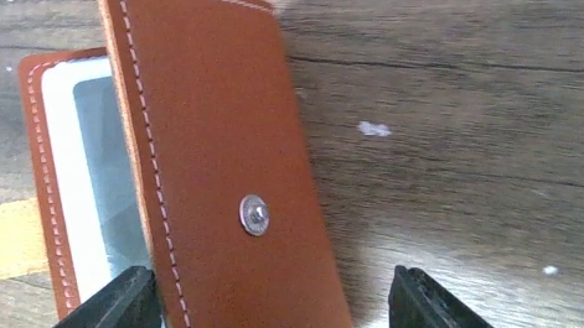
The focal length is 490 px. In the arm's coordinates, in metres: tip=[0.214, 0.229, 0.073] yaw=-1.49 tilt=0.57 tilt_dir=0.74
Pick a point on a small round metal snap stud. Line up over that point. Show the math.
Small round metal snap stud: at (256, 214)
Going straight down, the gripper lands at: (332, 247)
Offset right in the image ≈ -0.012 m
Offset up in the image ≈ 0.013 m
Image right, in the arm's axes = (cos(yaw), sin(yaw)) = (cos(-1.49), sin(-1.49)) = (0.081, -0.997)
Image up, in the arm's axes = (-sin(yaw), cos(yaw)) = (0.997, 0.081)
Move = offset right × image right + offset up × image up = -0.012 × (0.081, -0.997) + 0.013 × (0.997, 0.081) = (0.012, 0.013) m
New position = tip + move = (0.214, 0.229) + (0.012, 0.013) = (0.226, 0.242) m
Distance to move = √(0.012² + 0.013²) = 0.018 m
Lined up already (within 0.02 m)? 0.018 < 0.02, so yes
